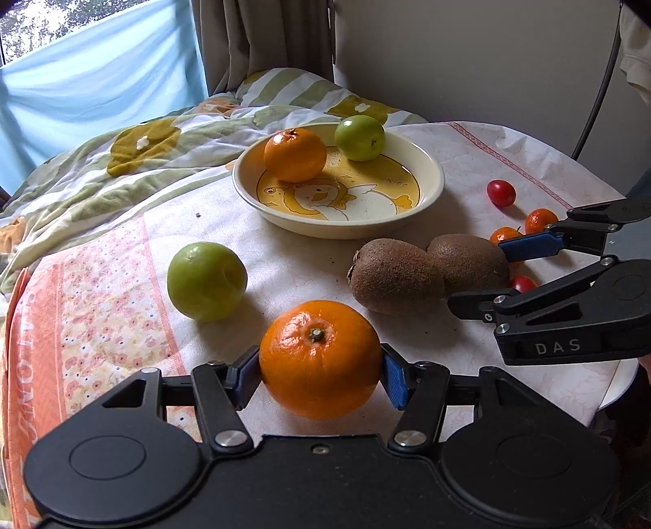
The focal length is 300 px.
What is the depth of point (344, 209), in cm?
26.9
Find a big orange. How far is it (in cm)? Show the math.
Position in the image: (321, 357)
Edges: (261, 372), (380, 347)
Apparent size = √((380 − 261)² + (372 − 347)²) = 122 px
Actual size ≈ 5.2 cm
Depth = focal length × actual size / apparent size = 300 × 5.2 / 122 = 12.8 cm
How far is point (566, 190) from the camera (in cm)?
30.5
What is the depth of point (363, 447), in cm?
6.1
